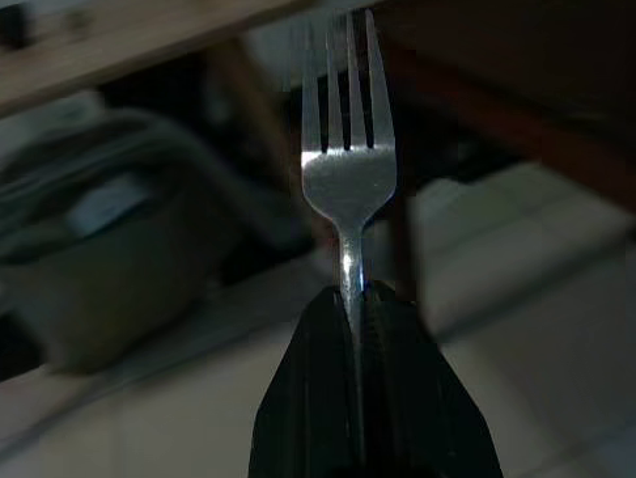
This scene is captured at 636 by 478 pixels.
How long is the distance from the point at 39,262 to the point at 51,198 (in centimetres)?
12.6

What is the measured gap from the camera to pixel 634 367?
92.2 centimetres

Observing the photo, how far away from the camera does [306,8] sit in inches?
29.54

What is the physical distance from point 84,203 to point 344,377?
942 millimetres

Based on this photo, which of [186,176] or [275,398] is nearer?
[275,398]

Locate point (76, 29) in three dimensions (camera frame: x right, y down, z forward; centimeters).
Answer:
(-43.2, -37.4, 90.8)

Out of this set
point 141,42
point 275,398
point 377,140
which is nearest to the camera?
point 275,398

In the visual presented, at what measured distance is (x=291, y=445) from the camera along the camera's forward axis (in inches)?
2.76

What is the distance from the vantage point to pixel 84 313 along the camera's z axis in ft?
3.274

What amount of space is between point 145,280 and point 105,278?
80 millimetres

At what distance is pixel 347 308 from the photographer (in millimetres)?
97

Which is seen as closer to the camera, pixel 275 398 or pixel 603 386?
pixel 275 398

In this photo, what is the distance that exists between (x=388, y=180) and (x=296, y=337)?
4.6 centimetres

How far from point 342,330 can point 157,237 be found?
0.953 m

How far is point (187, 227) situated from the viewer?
1.047m

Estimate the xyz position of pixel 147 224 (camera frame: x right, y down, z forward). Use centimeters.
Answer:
(-31.8, -2.7, 96.0)

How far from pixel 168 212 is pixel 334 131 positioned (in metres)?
0.913

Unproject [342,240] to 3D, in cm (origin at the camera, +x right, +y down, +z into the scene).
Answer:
(0.5, 0.0, 11.1)

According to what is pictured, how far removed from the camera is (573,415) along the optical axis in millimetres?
890

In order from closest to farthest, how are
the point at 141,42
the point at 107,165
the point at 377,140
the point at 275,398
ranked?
the point at 275,398, the point at 377,140, the point at 141,42, the point at 107,165

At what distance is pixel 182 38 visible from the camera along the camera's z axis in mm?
717

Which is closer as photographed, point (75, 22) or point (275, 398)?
point (275, 398)

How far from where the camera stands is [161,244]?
100.0 cm
